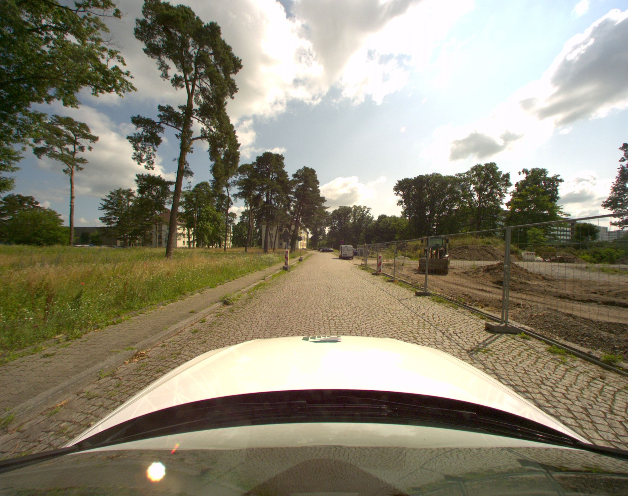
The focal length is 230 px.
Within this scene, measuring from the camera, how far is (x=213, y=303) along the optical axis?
21.2 ft

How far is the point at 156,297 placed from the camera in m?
6.27

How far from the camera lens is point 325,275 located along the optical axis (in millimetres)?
12820

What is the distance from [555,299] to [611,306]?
1.34 meters

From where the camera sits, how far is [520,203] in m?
58.6

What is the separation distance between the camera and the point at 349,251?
33.6 meters

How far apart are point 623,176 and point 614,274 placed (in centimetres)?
4332

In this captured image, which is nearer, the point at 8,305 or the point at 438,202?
the point at 8,305

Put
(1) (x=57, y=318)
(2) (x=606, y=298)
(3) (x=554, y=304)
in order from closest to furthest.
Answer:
(1) (x=57, y=318), (3) (x=554, y=304), (2) (x=606, y=298)

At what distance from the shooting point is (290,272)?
15.0m

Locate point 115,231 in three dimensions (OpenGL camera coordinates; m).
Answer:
(-64.90, 4.80, -75.27)

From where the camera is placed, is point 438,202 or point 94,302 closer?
point 94,302

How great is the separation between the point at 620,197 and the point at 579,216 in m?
65.8

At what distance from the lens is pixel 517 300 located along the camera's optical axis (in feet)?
26.5

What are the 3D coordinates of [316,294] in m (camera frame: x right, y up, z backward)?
(-0.07, -1.55, -7.67)

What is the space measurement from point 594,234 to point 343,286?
72877 mm

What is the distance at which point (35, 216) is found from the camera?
58.5 m

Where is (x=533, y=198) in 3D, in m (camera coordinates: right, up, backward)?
(48.22, 10.58, -52.62)

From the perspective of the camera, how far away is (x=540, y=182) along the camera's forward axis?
5396cm

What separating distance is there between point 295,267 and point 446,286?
1144 centimetres

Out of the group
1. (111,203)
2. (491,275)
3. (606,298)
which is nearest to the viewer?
(606,298)

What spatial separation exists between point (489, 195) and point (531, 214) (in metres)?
12.7

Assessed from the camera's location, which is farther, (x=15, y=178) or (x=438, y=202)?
(x=438, y=202)
